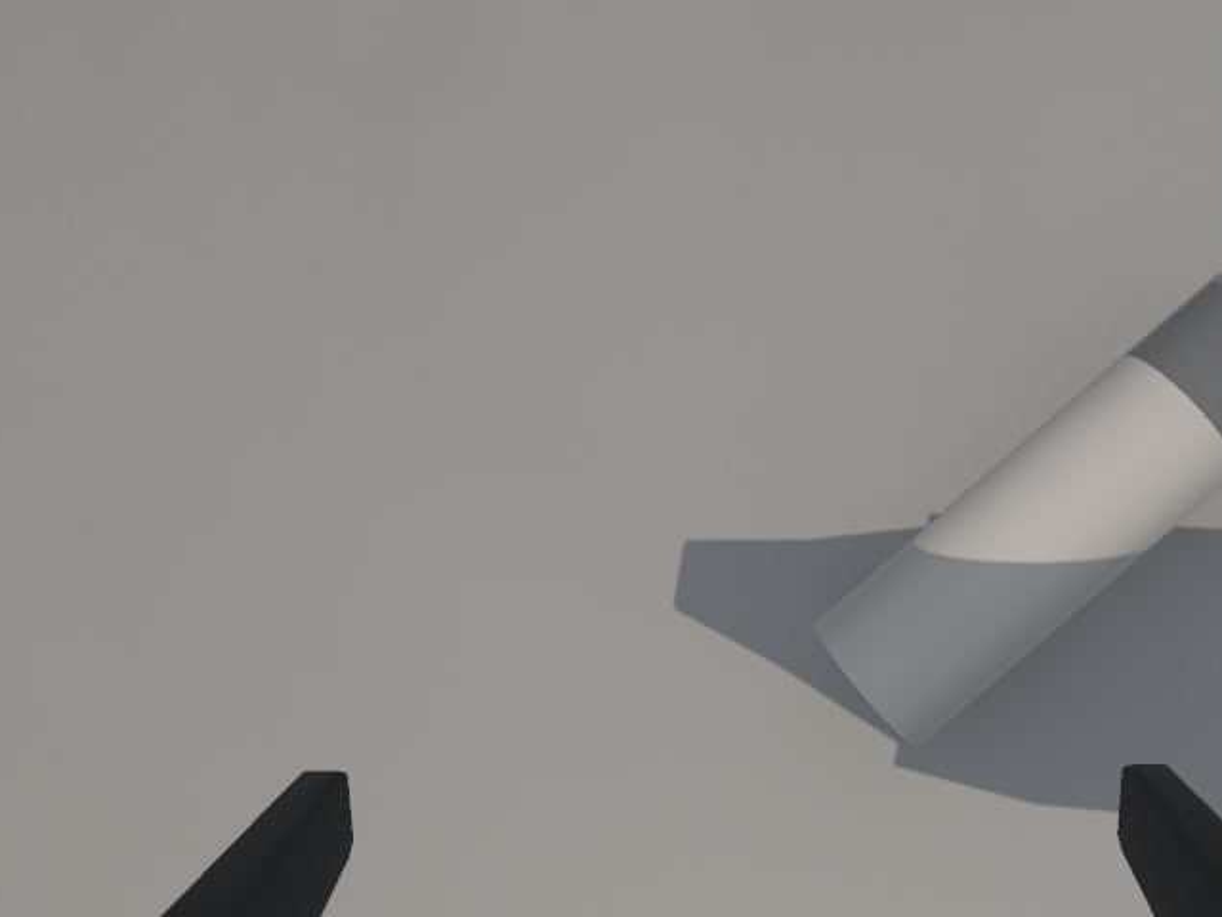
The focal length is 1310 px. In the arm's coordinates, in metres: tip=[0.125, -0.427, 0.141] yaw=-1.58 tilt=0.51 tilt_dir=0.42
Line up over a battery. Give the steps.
Battery: at (1070, 509)
Spot straight below the gripper: (841, 781)
Offset right in the picture ≈ 0.033 m
Offset up in the picture ≈ 0.034 m
Picture right, in the arm's axes = (cos(yaw), sin(yaw)) = (cos(-1.58), sin(-1.58)) = (-0.009, -1.000)
Picture up, in the arm's axes = (-sin(yaw), cos(yaw)) = (1.000, -0.009)
Move = offset right * picture right + offset up * picture up = 0.033 * (-0.009, -1.000) + 0.034 * (1.000, -0.009) = (0.034, -0.033) m
Target = tip + move = (0.125, -0.427) + (0.034, -0.033) = (0.159, -0.460) m
Length of the move = sqrt(0.034^2 + (-0.033)^2) = 0.047 m
Lined up before the move (within 0.02 m)? 0.047 >= 0.02, so no
